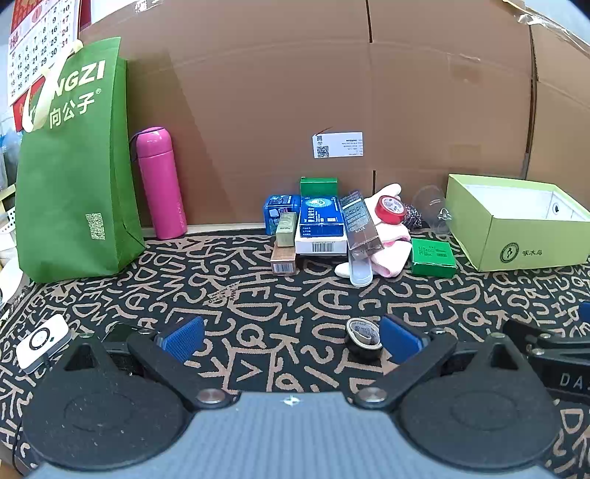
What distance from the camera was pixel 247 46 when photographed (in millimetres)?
329

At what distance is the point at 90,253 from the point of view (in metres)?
0.33

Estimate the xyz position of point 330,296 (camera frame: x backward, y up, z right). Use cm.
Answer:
(-31.2, -5.3, 4.3)

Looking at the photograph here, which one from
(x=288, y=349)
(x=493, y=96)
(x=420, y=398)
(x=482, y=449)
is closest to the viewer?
(x=482, y=449)

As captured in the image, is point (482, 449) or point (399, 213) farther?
point (399, 213)

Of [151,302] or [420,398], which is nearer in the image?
[420,398]

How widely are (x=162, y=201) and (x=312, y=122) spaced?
27.0cm

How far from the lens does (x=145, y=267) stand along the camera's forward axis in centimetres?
37.5

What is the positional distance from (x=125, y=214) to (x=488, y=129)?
0.62m

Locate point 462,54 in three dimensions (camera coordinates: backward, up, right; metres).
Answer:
(-0.308, 0.323, 0.280)

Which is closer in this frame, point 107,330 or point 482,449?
point 482,449

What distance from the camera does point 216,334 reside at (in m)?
0.27

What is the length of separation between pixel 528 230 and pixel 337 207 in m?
0.28

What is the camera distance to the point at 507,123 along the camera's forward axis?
364 mm

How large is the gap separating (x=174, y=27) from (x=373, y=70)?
0.32 metres

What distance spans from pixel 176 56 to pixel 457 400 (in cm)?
49.3

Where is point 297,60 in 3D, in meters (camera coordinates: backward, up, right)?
(-0.341, 0.280, 0.007)

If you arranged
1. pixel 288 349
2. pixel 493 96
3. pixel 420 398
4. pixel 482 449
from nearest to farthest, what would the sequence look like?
1. pixel 482 449
2. pixel 420 398
3. pixel 288 349
4. pixel 493 96

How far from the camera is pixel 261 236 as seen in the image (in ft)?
1.43

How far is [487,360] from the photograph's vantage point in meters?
0.07

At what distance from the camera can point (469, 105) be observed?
14.07 inches

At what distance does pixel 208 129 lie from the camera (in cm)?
39.8

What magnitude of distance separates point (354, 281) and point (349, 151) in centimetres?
22.3
